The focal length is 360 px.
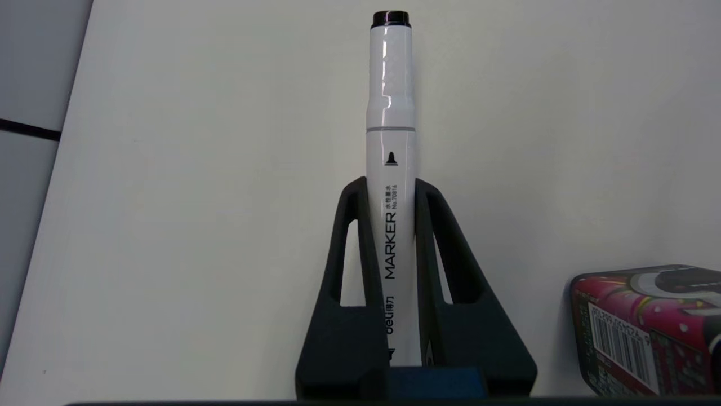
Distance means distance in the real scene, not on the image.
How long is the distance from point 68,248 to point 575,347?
0.772 feet

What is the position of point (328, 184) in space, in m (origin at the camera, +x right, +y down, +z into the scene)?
(-0.016, -0.010, 0.156)

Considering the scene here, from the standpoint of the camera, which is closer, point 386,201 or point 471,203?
point 386,201

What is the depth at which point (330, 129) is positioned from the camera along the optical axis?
6.14 inches

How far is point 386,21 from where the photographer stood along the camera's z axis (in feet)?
0.371

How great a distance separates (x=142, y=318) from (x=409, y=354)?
0.427ft

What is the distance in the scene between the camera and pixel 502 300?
142 millimetres

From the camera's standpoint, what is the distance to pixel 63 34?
17.3 centimetres

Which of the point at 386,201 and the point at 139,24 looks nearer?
the point at 386,201

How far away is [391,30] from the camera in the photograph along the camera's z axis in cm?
11.3

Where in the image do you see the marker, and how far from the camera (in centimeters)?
(390,136), 11.6 centimeters

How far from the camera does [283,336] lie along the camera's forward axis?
0.159m

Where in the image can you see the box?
(648, 330)

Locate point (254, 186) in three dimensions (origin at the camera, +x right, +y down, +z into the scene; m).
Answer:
(-0.050, -0.009, 0.162)

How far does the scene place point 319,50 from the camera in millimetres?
157

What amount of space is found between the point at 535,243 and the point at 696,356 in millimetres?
69

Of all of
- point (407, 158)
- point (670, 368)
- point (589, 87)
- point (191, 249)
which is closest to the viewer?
point (670, 368)

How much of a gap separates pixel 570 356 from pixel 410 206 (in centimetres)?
8.7

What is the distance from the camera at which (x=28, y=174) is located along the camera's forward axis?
0.174 meters
